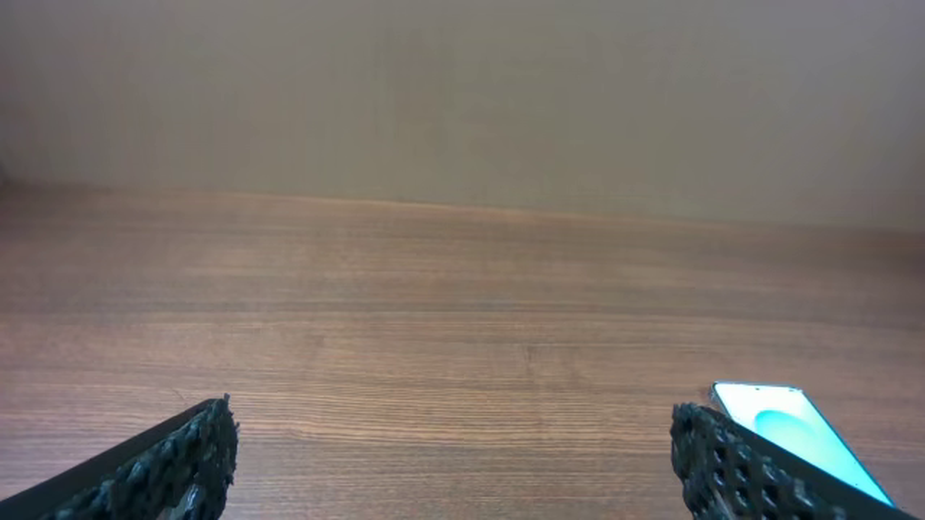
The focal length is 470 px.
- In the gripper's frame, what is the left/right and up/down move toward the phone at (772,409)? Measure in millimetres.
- 223 millimetres right, 170 millimetres down.
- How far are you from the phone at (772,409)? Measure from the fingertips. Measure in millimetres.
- 335 millimetres.
